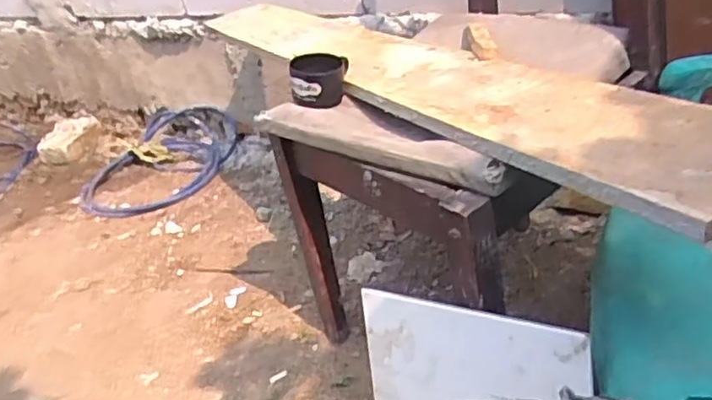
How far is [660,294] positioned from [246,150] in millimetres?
1258

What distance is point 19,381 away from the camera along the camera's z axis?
1251 millimetres

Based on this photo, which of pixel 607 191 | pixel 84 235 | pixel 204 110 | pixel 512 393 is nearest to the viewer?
pixel 607 191

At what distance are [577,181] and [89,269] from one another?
4.040 feet

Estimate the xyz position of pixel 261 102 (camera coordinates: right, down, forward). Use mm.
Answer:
(-244, -254, 1737)

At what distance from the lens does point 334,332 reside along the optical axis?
1.154 meters

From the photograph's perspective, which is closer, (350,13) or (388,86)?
(388,86)

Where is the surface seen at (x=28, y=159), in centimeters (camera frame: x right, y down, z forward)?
(-96.7, -12.1, 202.2)

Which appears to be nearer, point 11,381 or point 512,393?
point 512,393

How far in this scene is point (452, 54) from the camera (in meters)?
0.944

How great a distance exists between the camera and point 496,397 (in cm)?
75.1

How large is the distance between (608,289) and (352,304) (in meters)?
0.577

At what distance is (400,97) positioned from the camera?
85.5 centimetres

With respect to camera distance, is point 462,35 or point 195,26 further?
point 195,26

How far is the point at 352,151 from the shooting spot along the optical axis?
0.834m

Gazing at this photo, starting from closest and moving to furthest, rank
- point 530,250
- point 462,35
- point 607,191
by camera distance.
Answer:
point 607,191 < point 462,35 < point 530,250

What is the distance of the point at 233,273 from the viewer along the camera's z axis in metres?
1.423

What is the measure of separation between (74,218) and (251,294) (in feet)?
2.065

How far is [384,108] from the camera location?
2.877 ft

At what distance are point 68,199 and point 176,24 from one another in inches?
20.93

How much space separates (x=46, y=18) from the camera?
1927 millimetres

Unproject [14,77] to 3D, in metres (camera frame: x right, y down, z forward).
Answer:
(-1.061, -0.385, 2.120)

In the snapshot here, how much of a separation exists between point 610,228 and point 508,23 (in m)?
0.364
